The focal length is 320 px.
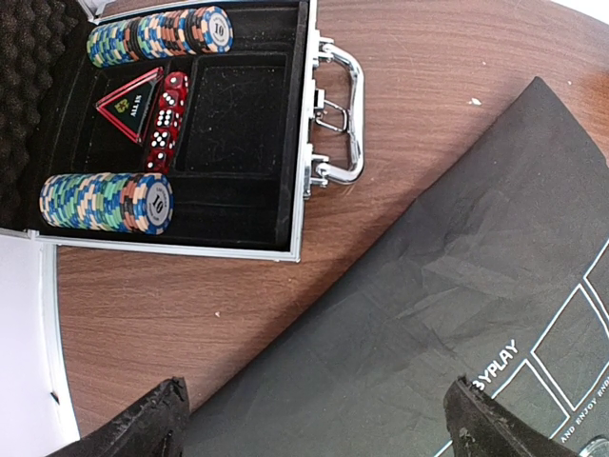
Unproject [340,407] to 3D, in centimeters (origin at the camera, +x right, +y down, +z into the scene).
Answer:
(1.7, 11.0, 18.8)

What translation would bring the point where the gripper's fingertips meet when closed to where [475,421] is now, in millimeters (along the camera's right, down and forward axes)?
(44, -1, -22)

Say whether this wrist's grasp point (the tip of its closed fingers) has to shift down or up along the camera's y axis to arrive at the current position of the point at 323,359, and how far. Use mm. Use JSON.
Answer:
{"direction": "down", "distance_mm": 23}

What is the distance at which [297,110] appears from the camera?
0.188 metres

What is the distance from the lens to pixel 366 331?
19.1 cm

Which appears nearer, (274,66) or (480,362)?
(480,362)

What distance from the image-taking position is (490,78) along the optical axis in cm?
22.7

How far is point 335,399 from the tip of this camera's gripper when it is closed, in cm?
10.8

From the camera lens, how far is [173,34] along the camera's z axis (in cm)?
19.1

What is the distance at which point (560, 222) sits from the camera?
19.7cm

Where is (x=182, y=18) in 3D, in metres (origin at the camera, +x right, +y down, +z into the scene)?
(-0.098, -0.164, 0.188)

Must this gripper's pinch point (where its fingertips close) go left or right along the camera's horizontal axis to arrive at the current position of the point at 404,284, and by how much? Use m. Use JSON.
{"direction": "right", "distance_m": 0.057}

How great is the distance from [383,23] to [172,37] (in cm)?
17.6

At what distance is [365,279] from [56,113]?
264 mm

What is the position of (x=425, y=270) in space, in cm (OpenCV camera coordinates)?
(7.2, 2.1, 19.5)

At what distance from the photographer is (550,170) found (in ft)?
0.647

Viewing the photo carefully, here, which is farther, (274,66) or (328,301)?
(274,66)

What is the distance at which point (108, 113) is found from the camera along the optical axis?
21.3 cm

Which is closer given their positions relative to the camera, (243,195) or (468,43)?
(243,195)

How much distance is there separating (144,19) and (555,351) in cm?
41.8

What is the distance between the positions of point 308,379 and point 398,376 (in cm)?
5.8

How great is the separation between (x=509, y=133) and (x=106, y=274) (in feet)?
1.065

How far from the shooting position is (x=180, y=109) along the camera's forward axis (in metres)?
0.207

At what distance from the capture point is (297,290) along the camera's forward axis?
8.21 inches
